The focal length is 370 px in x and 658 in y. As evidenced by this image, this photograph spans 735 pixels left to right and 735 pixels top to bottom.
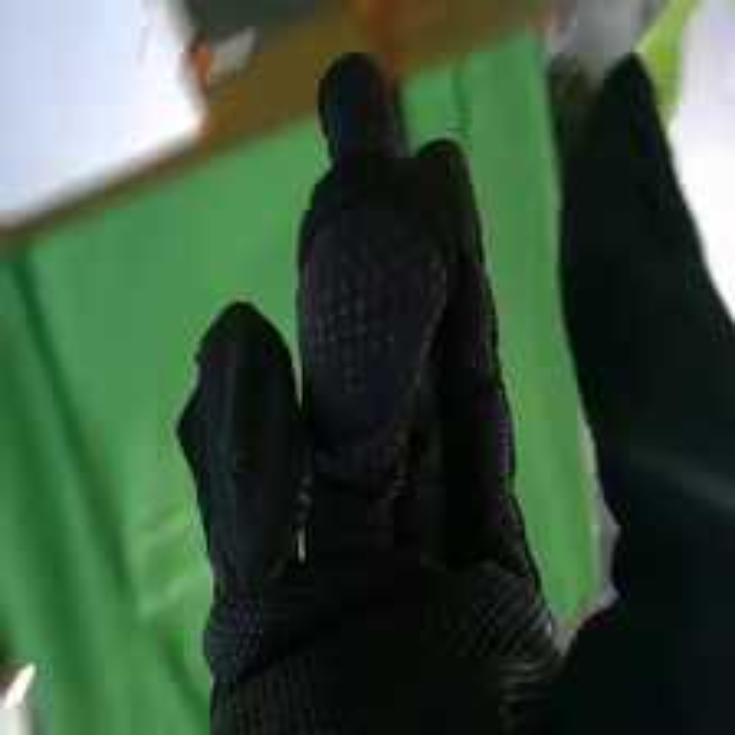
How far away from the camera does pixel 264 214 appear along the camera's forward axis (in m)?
1.139

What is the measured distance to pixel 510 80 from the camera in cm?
125.9

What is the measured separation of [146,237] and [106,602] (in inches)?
24.03

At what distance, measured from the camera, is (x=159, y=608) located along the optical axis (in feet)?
3.621

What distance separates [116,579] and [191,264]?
0.566m

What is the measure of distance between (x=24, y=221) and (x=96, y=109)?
0.111 meters

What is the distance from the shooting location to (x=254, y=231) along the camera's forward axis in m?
1.135

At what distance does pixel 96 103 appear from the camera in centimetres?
20.4

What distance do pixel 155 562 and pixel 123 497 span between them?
0.145 metres

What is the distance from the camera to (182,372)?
3.654 feet

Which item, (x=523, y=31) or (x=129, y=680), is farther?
(x=129, y=680)

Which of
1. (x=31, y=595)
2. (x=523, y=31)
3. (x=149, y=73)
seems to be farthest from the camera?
(x=31, y=595)

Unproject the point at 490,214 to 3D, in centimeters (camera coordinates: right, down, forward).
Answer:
(41.4, -29.3, 128.3)

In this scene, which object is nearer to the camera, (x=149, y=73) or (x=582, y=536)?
(x=149, y=73)

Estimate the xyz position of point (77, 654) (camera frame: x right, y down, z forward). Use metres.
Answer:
(-0.843, 0.468, 1.053)

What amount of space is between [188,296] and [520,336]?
1.104 metres

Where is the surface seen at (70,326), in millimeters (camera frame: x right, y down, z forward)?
(-868, -62, 1060)

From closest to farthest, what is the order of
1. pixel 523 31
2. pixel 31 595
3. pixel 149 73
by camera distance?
1. pixel 149 73
2. pixel 523 31
3. pixel 31 595

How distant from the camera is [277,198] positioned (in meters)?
1.143

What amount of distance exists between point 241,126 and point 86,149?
0.104 metres

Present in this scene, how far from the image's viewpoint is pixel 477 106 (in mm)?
1262

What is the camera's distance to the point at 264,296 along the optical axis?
1.149 meters

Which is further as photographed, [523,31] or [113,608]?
[113,608]
